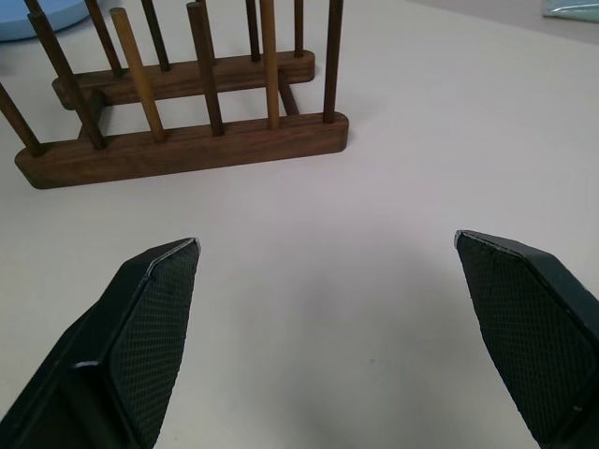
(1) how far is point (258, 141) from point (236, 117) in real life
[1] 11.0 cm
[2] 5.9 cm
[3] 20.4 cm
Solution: 2
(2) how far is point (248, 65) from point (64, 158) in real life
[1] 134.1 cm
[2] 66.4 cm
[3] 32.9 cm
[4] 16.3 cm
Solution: 4
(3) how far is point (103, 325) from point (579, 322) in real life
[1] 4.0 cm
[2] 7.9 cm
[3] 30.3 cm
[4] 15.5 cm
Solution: 2
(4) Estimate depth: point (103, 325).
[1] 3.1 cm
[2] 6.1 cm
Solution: 2
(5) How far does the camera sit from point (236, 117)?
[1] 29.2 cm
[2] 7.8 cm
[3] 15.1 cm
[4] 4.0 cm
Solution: 1
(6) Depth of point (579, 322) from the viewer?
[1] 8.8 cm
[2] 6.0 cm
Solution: 2
